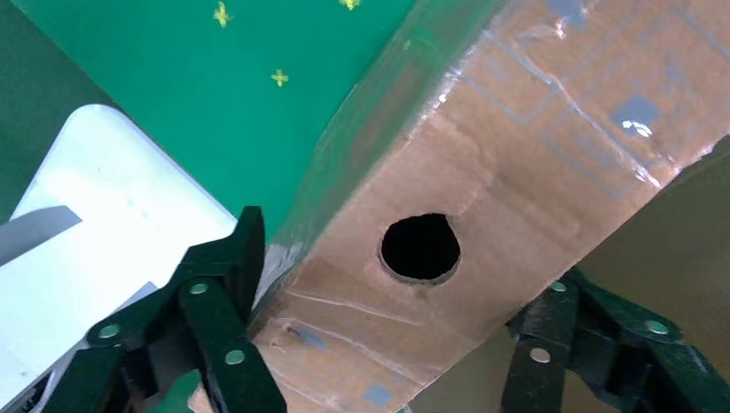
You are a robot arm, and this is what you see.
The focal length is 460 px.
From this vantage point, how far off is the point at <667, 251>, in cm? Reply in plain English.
The distance from the camera to the point at <667, 251> is 36.0 cm.
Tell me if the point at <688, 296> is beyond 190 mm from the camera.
yes
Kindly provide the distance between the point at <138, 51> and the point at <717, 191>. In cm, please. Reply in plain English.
The point at <717, 191> lies at a distance from the point at <138, 51> of about 45.2 cm.
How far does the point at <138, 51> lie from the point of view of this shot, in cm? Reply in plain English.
The depth of the point at <138, 51> is 37.1 cm.
